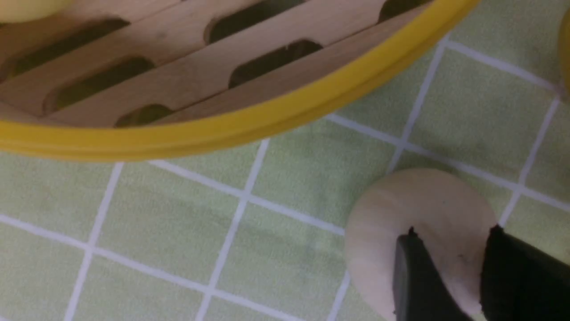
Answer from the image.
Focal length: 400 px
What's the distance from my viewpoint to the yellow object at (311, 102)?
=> 9.6 cm.
